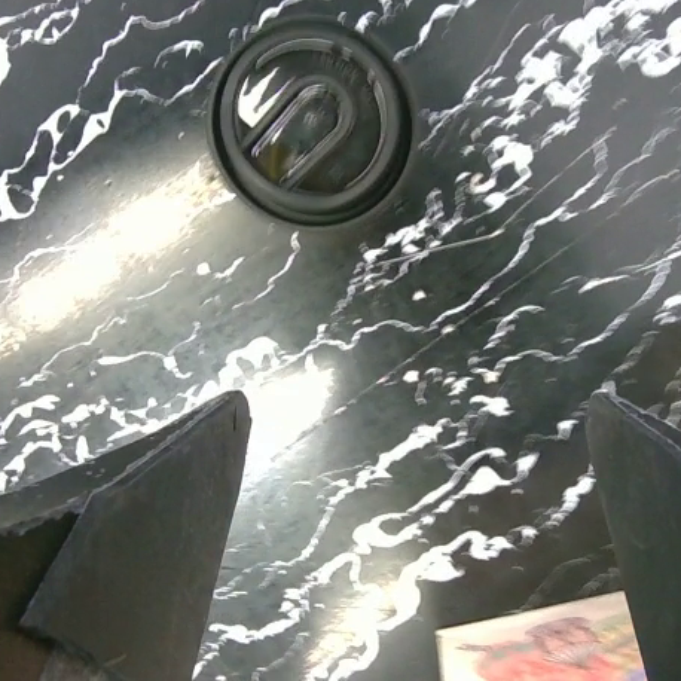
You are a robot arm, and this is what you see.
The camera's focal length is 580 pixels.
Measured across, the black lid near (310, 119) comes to 8.1 centimeters.
